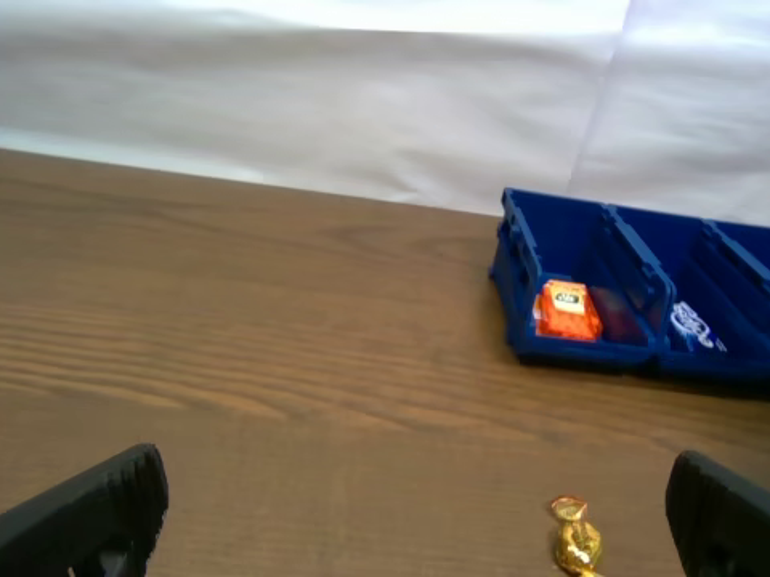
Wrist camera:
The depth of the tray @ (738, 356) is 428 mm.
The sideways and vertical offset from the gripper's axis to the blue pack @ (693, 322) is 227 mm to the right and 138 mm down.
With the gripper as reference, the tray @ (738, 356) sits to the right.
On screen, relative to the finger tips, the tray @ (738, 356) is higher.
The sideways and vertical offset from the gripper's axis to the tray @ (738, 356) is 267 mm to the right and 165 mm down.
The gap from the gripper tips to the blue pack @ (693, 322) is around 404 mm.
